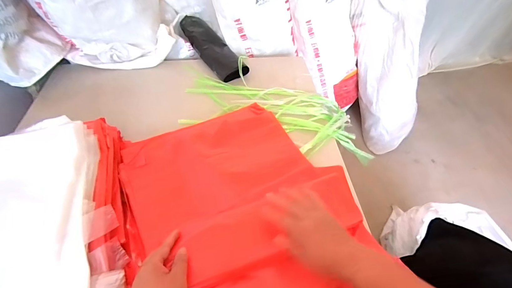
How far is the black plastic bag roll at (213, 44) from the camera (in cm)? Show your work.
Opposite edges: (183, 17), (237, 78)
True size ≈ 27.0 cm
Size in pixels = √((237 - 183)² + (78 - 17)²) = 81 px
Focal length ≈ 250 px
Depth = focal length · true size / size in pixels = 250 · 27.0 / 81 = 83.3 cm
